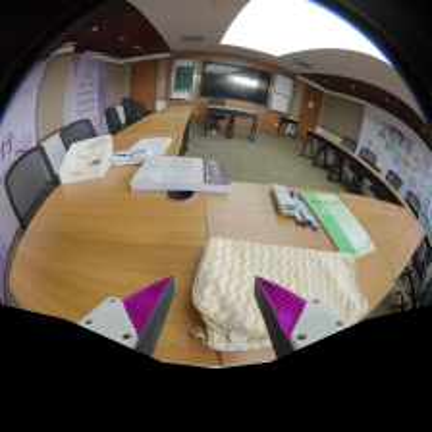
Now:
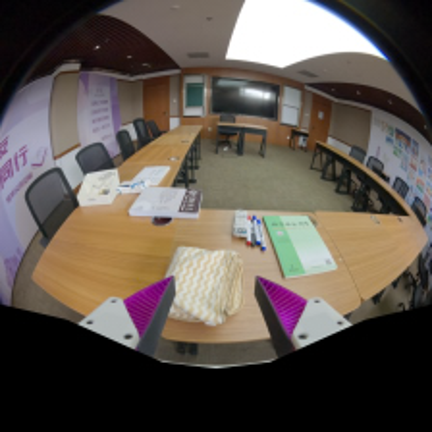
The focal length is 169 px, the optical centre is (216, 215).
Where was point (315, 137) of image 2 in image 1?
[305, 126]
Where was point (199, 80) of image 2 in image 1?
[190, 63]
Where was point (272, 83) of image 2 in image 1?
[264, 71]
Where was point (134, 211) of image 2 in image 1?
[137, 183]
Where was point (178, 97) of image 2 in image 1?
[166, 80]
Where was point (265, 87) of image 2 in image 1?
[256, 74]
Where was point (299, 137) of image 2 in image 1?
[288, 125]
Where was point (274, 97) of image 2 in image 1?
[265, 84]
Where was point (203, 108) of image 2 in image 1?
[191, 92]
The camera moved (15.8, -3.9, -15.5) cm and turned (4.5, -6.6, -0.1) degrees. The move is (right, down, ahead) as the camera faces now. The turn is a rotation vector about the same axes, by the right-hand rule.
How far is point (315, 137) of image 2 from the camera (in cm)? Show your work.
In image 1: (305, 126)
Lens distortion: too large to triangulate
Estimated depth ≈ 512.3 cm
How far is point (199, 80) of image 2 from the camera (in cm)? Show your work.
In image 1: (190, 63)
Lens distortion: too large to triangulate
Estimated depth ≈ 396.8 cm
